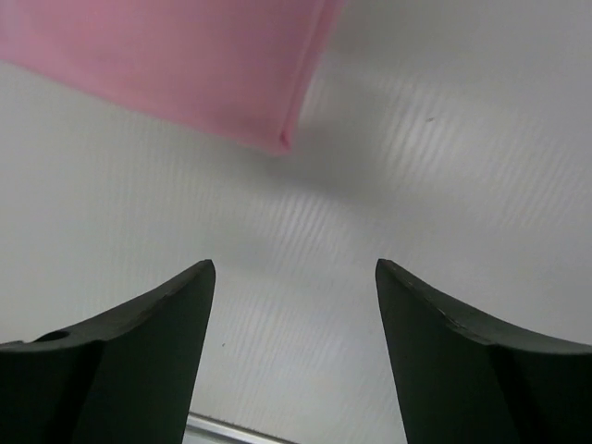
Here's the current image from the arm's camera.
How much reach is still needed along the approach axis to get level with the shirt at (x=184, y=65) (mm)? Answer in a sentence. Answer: Looking down the gripper's axis, the fingertips are behind the shirt at (x=184, y=65) by 103mm.
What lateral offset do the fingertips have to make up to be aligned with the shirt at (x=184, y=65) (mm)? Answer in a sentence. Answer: The sideways correction needed to align the end effector with the shirt at (x=184, y=65) is 57mm to the left.
